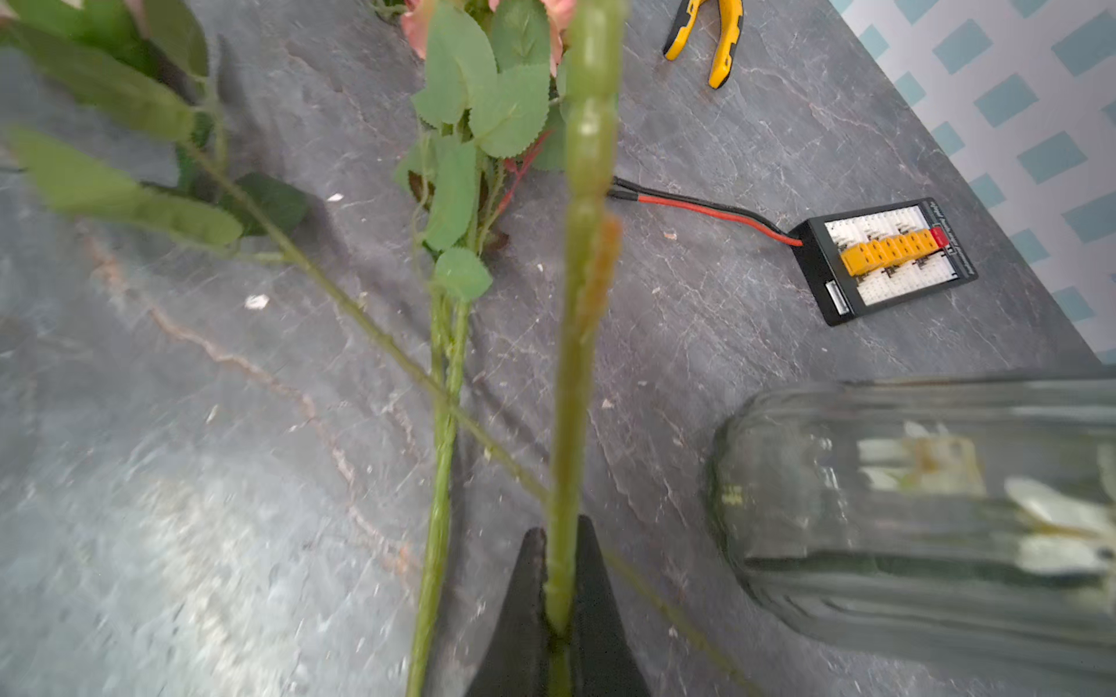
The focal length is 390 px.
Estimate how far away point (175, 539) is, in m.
0.140
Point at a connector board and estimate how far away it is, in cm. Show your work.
Position in the image: (885, 255)
Edges: (867, 209), (898, 302)
Apparent size = sqrt((898 - 867)**2 + (302 - 209)**2) = 98 px
True size ~ 6.7 cm
Distance from the camera = focal length * true size / apparent size = 390 * 6.7 / 98 = 26.7 cm
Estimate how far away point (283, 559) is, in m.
0.147
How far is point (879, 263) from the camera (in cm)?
26.2
